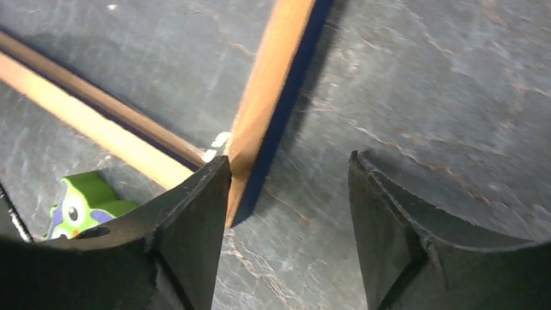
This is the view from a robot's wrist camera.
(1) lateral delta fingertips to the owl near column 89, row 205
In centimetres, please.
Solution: 10.7 cm left.
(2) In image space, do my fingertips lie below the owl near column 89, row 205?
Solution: No.
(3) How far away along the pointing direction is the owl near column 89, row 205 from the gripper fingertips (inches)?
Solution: 0.3 in.
